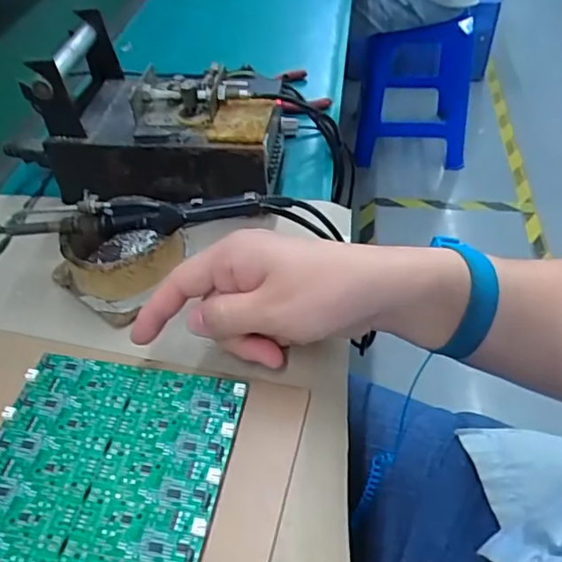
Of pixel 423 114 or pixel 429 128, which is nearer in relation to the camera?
pixel 429 128

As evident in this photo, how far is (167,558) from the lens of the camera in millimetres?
276

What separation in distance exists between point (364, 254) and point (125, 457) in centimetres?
17.9

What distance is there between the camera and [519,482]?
463 mm

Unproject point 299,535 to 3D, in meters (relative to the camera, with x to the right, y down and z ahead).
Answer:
(0.009, 0.132, 0.295)

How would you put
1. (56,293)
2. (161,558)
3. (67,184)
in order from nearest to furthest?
(161,558), (56,293), (67,184)

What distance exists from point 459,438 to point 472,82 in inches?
80.39

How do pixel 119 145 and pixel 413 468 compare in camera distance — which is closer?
pixel 119 145

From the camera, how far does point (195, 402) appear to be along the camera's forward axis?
0.338m

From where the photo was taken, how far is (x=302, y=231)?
0.402 meters

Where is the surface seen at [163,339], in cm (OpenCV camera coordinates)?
(-7.8, 3.9, 37.9)

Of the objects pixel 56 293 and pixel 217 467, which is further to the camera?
pixel 56 293

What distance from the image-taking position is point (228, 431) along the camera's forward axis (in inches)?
12.75

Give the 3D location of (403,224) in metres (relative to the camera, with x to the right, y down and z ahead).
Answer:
(0.359, -0.165, 1.674)

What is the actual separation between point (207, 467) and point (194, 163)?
238 mm

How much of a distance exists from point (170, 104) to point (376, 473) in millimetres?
360

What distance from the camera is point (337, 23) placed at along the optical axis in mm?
771

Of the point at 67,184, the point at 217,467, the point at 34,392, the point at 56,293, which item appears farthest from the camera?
the point at 67,184

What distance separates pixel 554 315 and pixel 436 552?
214mm

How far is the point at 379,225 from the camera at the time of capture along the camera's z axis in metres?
1.679

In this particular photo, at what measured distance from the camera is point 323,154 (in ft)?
1.803

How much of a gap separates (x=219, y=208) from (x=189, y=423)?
0.146 m

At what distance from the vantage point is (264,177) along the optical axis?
44.8 centimetres
